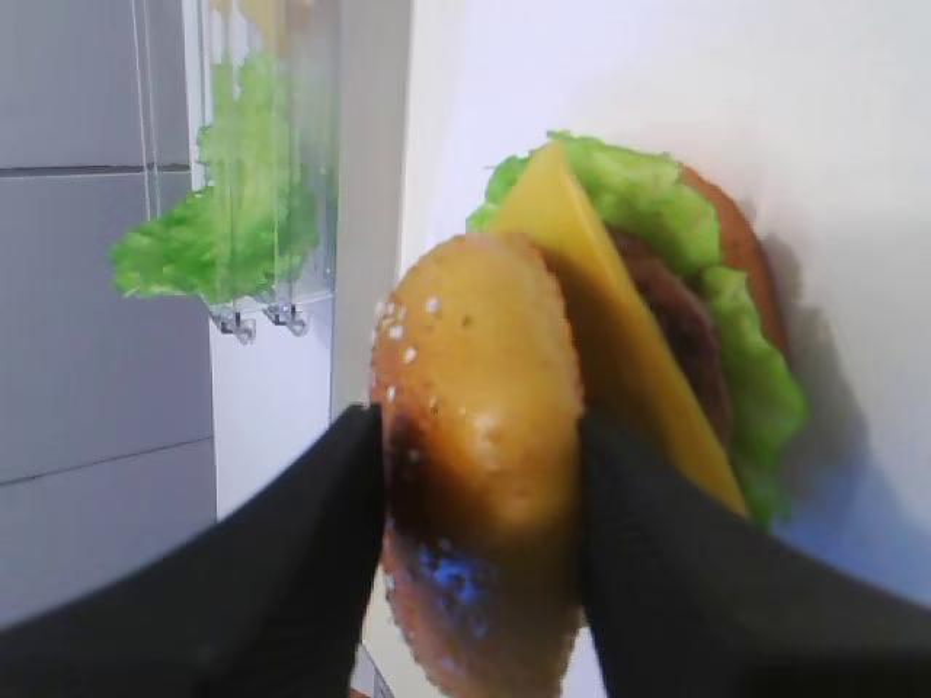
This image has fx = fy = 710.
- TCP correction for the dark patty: 4.2 cm right, 1.9 cm up
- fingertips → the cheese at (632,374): 3.6 cm
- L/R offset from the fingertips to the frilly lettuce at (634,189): 3.7 cm right
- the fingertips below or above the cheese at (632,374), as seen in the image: below
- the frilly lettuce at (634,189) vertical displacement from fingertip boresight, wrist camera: 3.9 cm up
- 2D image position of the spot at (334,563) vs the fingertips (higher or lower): lower
